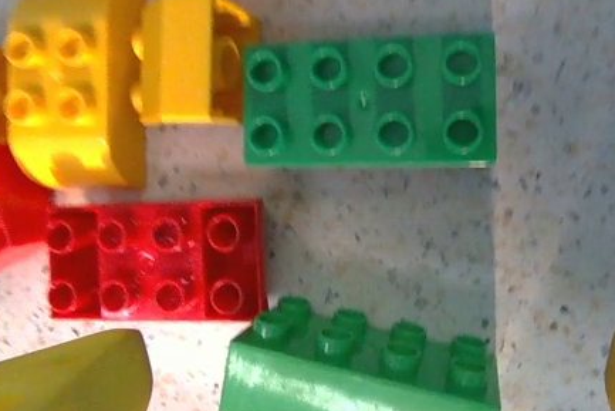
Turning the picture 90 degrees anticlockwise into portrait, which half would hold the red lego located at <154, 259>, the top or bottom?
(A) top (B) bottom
B
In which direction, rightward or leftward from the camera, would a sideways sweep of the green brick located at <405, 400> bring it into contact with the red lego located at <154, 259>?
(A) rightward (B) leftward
B
